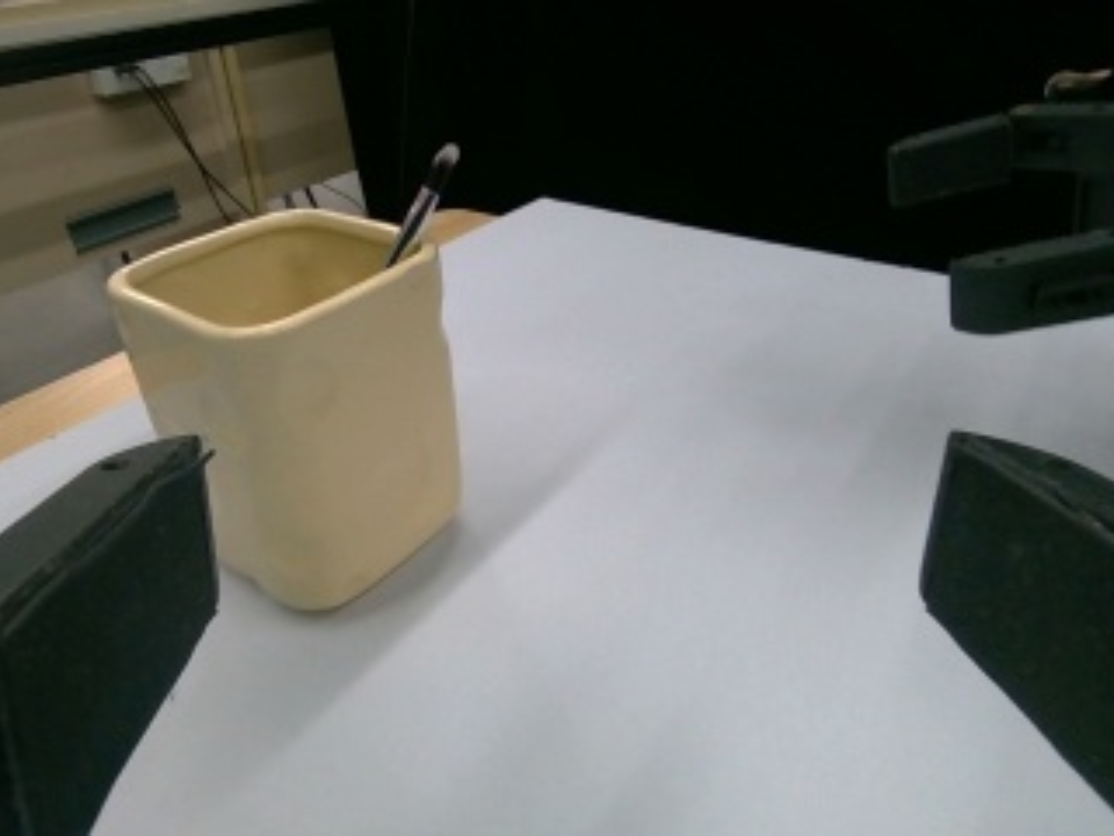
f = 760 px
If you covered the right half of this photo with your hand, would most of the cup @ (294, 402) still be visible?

Yes

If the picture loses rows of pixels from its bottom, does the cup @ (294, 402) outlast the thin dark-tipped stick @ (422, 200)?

No

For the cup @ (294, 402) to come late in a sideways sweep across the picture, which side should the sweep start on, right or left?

Right

